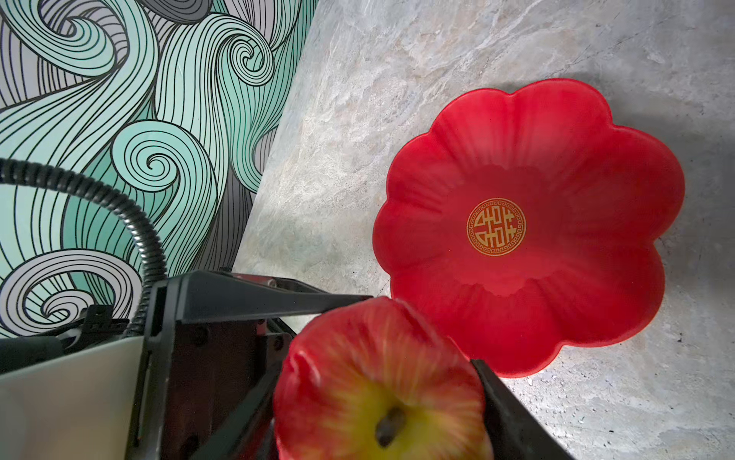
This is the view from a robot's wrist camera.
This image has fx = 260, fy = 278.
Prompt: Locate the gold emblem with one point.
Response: column 496, row 227

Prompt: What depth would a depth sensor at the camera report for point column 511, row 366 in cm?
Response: around 20.7 centimeters

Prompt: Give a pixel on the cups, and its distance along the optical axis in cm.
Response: I don't see the cups anywhere in the frame.

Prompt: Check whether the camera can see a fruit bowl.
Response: yep

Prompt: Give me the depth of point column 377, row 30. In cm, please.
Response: around 47.7 centimeters

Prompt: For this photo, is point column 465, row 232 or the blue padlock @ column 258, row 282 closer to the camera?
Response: I don't see any blue padlock in this image.

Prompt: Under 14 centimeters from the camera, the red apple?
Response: yep

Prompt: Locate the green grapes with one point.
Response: I can't tell, because I don't see any green grapes.

